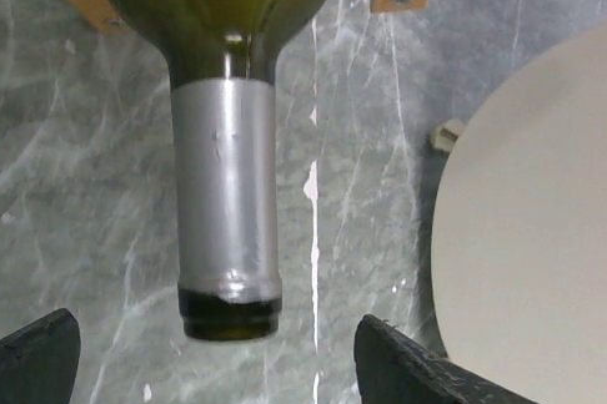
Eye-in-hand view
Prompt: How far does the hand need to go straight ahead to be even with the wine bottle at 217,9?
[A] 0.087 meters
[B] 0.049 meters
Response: [B] 0.049 meters

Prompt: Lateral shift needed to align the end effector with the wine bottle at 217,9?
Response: Right: 0.001 meters.

